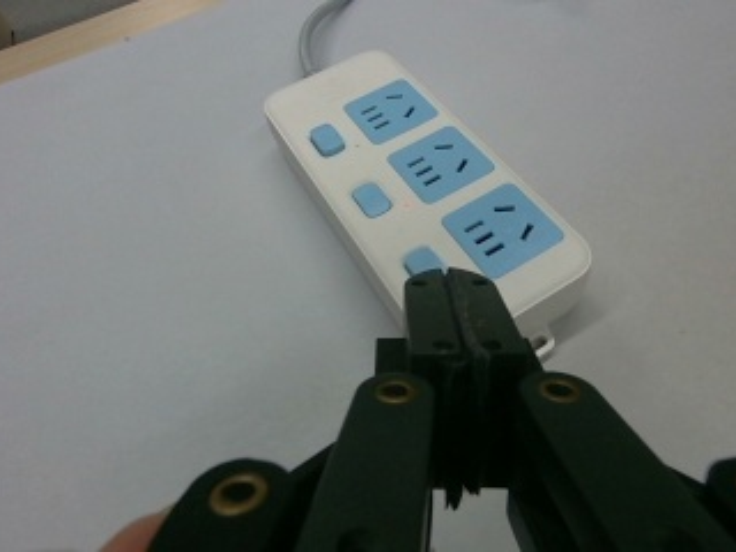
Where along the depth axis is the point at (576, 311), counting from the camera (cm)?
19.4 centimetres.
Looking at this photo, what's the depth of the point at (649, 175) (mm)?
225 millimetres.
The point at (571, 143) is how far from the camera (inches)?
9.6 inches.
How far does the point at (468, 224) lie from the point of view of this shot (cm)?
18.8 centimetres.
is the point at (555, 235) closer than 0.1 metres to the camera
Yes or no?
No.
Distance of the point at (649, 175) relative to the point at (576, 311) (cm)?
8.4 centimetres.
